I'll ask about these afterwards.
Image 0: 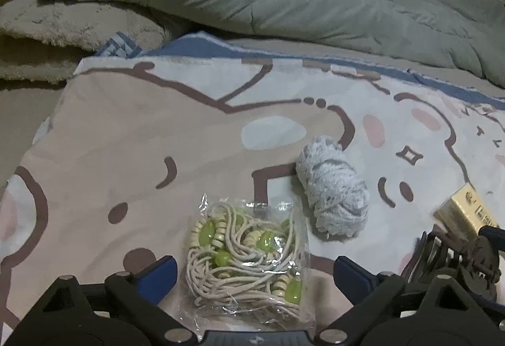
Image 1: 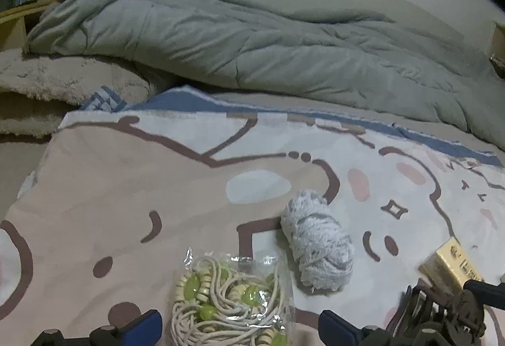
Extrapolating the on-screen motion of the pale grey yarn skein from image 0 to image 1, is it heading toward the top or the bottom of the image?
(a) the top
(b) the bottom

(b)

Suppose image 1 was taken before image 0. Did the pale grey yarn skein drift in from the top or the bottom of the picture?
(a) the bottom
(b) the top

(a)

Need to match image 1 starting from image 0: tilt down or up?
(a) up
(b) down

(a)

